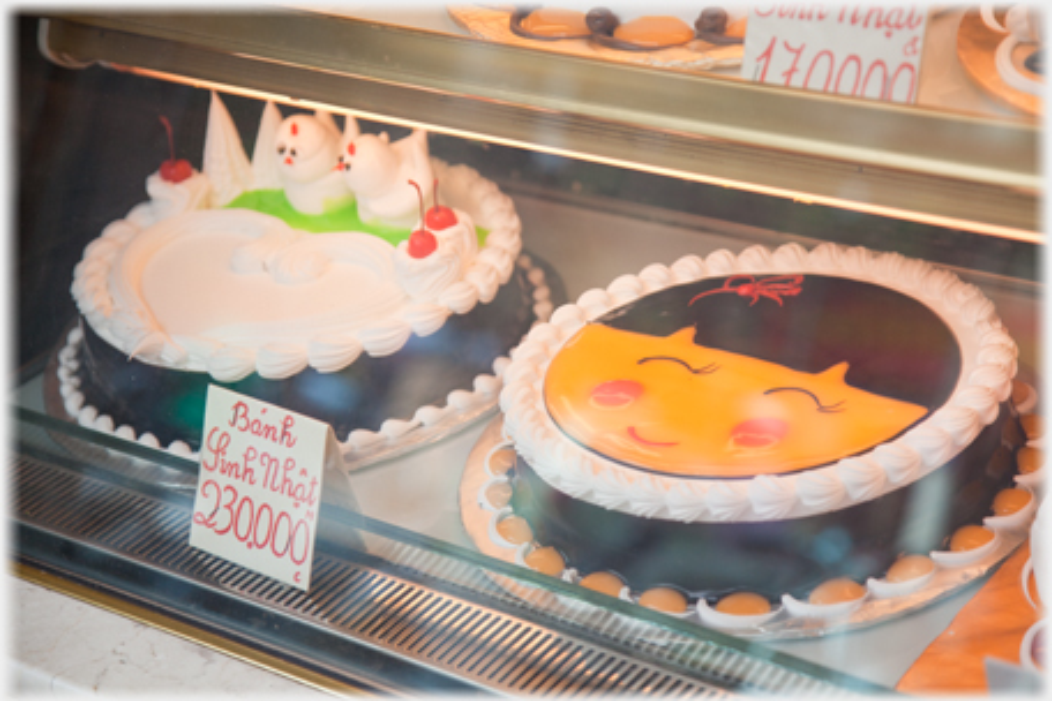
Estimate how far from the lens the cat figurine at (384,174) is.
A) 93.6 cm
B) 182.8 cm
C) 356.9 cm

A

I'd like the distance from the camera to the price tag at (259,485).
A) 117.4 cm
B) 76.2 cm
C) 180.9 cm
D) 278.7 cm

B

Tell me how far into the scene the cake at (762,434) sits, measured from the camera.
A) 77.3 cm
B) 179.7 cm
C) 50.7 cm
D) 117.9 cm

A

How far do you reckon the cake at (762,434) is from the cake board at (783,616)?
A) 8.7 cm
B) 40.7 cm
C) 88.3 cm
D) 18.8 cm

A

Assess if the point at (840,480) is at a larger distance from the camera than the point at (847,31).
A) No
B) Yes

B

What's the depth of the cake board at (783,616) in this frame?
A) 18.0 cm
B) 75.3 cm
C) 36.9 cm
D) 153.8 cm

B

distance the point at (847,31) and the white frosting border at (764,490)
A) 7.2 cm
B) 4.2 cm
C) 21.8 cm
D) 12.6 cm

C

Estimate depth: the white frosting border at (764,490).
A) 301.3 cm
B) 74.4 cm
C) 189.0 cm
D) 118.5 cm

B

